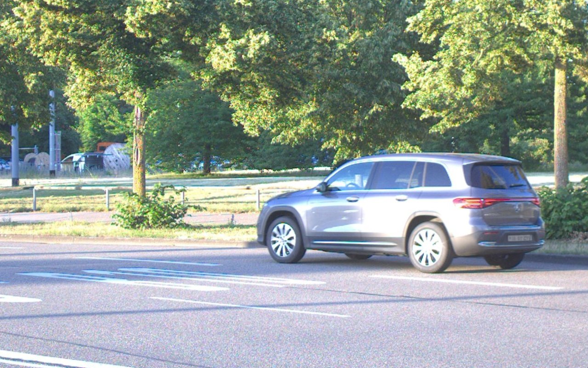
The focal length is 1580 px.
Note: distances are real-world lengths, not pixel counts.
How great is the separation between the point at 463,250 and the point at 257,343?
8867 mm

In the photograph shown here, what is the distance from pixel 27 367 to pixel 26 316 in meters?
4.04

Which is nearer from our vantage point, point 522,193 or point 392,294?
point 392,294

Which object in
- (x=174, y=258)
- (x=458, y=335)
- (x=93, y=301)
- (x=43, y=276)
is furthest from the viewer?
(x=174, y=258)

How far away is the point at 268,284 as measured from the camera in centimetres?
1958

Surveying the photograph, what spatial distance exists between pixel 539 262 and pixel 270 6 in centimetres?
1160

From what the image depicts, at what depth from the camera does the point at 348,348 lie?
1298cm

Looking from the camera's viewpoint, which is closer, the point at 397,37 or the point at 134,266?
the point at 134,266

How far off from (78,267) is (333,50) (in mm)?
11817

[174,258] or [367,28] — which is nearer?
[174,258]

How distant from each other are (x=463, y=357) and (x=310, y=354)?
1.20 metres

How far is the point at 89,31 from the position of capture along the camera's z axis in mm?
33352

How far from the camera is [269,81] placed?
33.4 m

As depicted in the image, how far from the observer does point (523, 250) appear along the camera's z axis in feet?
69.0

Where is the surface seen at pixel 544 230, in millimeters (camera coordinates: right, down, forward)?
(3338, 613, 21162)

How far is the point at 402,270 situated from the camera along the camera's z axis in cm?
2240

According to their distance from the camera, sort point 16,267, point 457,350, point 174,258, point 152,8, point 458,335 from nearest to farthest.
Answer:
point 457,350
point 458,335
point 16,267
point 174,258
point 152,8

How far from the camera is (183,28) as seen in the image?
31908mm

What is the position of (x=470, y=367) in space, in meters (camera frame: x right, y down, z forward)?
(1.31, 1.35, 11.79)

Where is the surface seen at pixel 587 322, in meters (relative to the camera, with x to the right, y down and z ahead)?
(2.82, 1.32, 15.25)

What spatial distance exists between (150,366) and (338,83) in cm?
2719

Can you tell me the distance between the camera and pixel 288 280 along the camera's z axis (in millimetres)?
20362

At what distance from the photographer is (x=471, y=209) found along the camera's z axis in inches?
837
